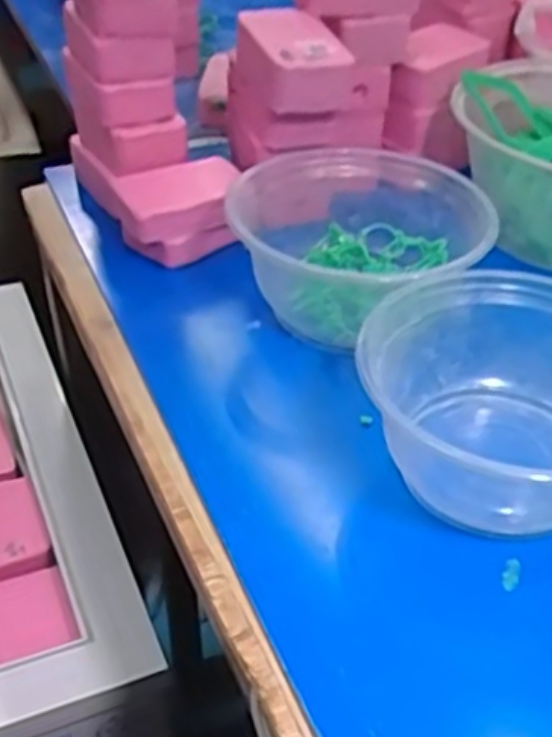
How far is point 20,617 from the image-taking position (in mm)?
588

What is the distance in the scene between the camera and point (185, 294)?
20.54 inches

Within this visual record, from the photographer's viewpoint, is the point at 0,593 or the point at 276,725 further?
the point at 0,593

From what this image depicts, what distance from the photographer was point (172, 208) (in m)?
0.52

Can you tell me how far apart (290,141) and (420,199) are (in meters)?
0.08

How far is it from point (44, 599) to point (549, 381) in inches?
13.77

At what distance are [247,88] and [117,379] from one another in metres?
0.20

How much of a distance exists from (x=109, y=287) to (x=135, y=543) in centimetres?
69.1

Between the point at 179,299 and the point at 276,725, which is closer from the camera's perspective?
the point at 276,725

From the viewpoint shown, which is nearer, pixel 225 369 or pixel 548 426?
pixel 548 426

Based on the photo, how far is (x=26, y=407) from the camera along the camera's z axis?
2.383 feet

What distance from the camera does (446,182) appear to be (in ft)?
1.66

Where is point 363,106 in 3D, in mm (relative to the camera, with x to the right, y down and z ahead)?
(54, -159, 571)

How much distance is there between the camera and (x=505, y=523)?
1.238 ft

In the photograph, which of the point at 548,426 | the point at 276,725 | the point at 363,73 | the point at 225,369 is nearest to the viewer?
the point at 276,725

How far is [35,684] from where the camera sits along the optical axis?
0.49 meters

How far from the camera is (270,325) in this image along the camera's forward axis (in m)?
0.49

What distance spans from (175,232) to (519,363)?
0.20m

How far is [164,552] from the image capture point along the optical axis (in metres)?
1.20

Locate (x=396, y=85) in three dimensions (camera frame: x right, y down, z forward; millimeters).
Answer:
(75, -172, 572)

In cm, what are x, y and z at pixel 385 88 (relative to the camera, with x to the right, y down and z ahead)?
(6.8, -17.1, 57.3)

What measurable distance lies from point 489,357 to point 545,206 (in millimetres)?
141

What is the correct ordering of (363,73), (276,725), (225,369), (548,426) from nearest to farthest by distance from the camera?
(276,725)
(548,426)
(225,369)
(363,73)
